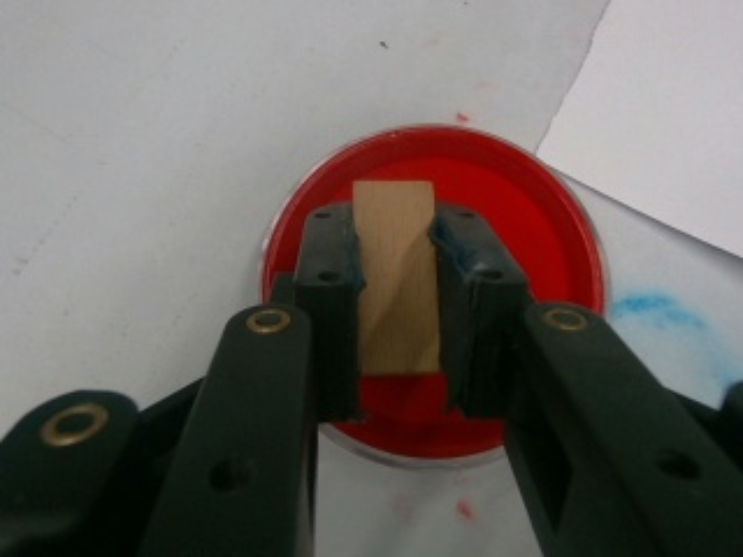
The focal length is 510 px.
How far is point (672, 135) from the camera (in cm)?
13.2
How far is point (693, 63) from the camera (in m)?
0.136
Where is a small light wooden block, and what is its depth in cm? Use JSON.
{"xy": [393, 203], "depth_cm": 10.3}
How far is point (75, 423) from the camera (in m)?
0.060
